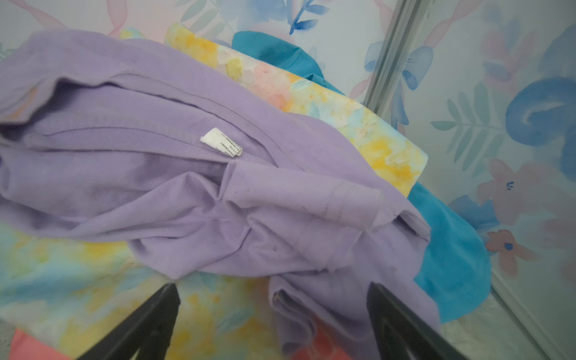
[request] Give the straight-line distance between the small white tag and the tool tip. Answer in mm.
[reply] 98
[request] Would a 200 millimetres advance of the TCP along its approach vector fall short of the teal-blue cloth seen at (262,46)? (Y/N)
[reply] Y
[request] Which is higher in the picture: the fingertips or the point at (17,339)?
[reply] the fingertips
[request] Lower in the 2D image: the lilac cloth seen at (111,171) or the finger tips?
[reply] the finger tips
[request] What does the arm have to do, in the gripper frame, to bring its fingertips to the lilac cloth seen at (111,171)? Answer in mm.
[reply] left: 97, up: 36 and forward: 51
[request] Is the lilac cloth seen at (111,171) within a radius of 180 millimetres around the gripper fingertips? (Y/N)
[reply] Y
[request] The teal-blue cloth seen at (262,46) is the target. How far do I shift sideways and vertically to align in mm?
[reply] left: 12 and up: 123
